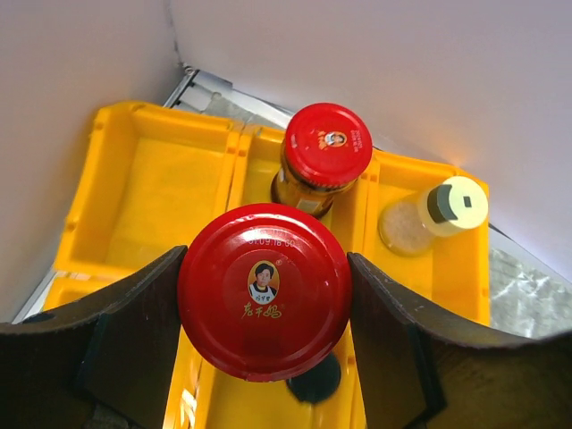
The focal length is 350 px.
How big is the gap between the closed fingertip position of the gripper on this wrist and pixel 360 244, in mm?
170

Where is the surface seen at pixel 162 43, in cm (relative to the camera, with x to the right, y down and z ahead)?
(-12.6, -17.8, 35.7)

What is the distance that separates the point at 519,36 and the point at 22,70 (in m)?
0.312

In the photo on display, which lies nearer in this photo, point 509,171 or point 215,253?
point 215,253

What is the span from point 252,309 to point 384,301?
0.157 feet

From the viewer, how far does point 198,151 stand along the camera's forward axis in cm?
37.7

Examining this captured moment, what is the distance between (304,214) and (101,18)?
24.7cm

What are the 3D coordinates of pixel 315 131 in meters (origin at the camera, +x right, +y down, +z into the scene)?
(0.023, -0.062, 0.255)

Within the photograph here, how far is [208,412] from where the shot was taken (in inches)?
10.04

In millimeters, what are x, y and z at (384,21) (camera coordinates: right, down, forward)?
(72, -141, 251)

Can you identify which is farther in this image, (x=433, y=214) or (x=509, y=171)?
(x=509, y=171)

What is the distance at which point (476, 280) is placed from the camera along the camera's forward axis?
31.3 centimetres

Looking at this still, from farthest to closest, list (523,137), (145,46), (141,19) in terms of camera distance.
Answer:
(145,46) → (141,19) → (523,137)

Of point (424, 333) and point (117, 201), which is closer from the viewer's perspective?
point (424, 333)

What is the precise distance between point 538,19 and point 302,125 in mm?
153

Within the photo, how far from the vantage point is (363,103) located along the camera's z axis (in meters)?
0.343

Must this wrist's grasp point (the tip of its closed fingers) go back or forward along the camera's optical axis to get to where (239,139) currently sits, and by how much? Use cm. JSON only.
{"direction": "forward", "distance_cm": 15.9}

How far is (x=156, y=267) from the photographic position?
0.381 feet

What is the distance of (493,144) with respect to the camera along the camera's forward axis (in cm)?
30.2

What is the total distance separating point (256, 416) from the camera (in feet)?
1.070

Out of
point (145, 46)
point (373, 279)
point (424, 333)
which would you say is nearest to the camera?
point (424, 333)

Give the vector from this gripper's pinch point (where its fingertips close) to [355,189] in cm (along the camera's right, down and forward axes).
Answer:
(7.0, -4.2, 17.0)

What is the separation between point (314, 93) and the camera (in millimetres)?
367

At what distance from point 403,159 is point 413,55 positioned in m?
0.124

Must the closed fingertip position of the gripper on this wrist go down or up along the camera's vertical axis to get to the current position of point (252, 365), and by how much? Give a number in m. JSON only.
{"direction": "down", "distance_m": 0.033}

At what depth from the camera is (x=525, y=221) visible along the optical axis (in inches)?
14.63

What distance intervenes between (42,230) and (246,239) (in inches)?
11.08
